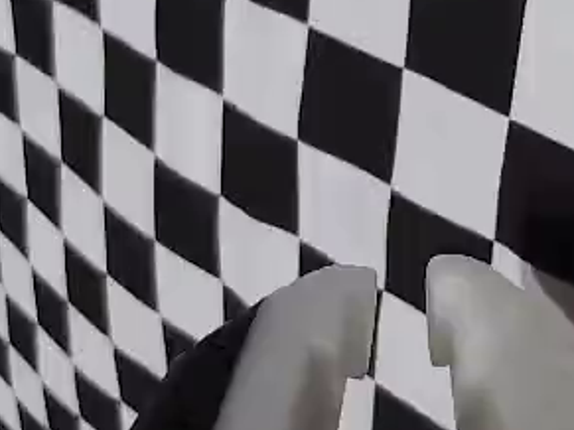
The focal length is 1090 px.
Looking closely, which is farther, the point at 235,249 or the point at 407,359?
the point at 235,249

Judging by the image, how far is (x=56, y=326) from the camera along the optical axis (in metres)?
0.280

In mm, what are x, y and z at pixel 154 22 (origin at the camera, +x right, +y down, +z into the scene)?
(-25, -36, 199)

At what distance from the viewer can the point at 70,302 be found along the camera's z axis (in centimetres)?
26.8

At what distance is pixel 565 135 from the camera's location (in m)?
0.139

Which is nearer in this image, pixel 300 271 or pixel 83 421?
pixel 300 271

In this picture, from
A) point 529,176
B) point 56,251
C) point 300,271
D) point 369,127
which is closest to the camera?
point 529,176

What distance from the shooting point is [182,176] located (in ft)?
0.685

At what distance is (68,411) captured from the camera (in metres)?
0.296

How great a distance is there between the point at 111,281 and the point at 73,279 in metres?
0.020

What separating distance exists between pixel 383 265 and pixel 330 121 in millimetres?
25

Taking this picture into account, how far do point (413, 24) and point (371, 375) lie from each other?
0.066 metres

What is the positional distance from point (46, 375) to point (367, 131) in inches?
6.57

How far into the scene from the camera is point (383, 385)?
0.187 metres

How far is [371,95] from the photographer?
163 mm

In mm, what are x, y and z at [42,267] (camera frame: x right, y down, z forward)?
(-63, 14, 275)

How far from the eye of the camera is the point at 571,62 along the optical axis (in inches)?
5.29

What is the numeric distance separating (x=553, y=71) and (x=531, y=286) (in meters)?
0.033

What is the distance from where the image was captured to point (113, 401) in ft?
0.884

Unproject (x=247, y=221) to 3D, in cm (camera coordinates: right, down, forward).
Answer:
(-0.7, 0.1, 19.8)

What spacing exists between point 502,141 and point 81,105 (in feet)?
0.368

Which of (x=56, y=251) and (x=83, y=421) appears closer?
(x=56, y=251)

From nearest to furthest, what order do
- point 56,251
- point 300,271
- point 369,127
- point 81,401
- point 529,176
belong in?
point 529,176, point 369,127, point 300,271, point 56,251, point 81,401
